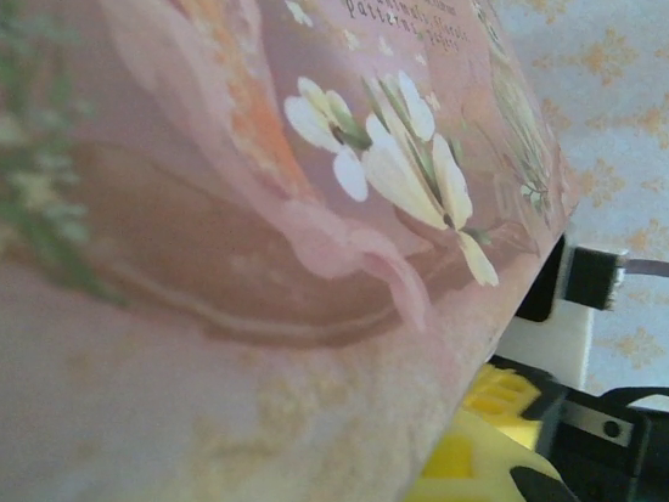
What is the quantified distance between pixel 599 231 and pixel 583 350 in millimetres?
451

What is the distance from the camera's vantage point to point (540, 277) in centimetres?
19.8

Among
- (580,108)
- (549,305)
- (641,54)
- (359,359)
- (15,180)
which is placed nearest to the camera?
(15,180)

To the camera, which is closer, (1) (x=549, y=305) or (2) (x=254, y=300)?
(2) (x=254, y=300)

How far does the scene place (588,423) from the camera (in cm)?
18.7

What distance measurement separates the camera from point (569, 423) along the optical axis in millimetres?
190

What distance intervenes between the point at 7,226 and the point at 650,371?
729mm

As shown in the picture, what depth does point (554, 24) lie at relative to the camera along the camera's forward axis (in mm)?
537

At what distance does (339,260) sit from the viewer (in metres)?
0.065

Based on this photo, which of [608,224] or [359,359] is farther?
[608,224]

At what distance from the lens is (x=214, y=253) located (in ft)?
0.172

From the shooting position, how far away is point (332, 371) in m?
0.058

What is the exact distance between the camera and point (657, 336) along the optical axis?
589mm

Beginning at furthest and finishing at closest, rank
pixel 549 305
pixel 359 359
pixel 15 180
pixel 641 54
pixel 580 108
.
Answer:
1. pixel 580 108
2. pixel 641 54
3. pixel 549 305
4. pixel 359 359
5. pixel 15 180

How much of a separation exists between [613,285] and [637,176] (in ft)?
1.443

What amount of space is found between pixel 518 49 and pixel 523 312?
47.0cm

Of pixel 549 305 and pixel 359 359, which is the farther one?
pixel 549 305

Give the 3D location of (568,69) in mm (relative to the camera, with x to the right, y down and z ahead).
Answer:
(273, -211, 544)

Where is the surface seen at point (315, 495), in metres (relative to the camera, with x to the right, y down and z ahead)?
(-0.002, 0.025, 0.050)

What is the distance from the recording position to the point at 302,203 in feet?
0.209

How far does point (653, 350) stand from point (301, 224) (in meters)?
0.683

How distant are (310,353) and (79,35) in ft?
0.138

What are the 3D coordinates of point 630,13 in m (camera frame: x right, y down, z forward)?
(0.320, -0.256, 0.499)
